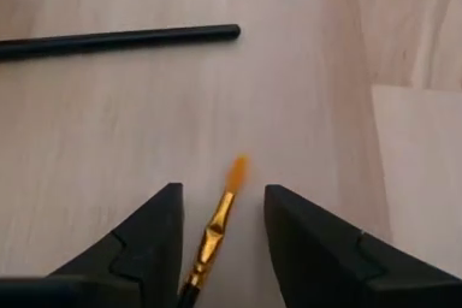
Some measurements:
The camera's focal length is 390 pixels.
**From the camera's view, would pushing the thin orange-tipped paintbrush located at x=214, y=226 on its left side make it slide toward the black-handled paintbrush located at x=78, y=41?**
no

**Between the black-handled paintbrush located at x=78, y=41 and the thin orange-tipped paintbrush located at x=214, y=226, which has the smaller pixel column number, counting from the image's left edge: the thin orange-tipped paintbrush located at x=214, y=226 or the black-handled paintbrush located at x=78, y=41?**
the black-handled paintbrush

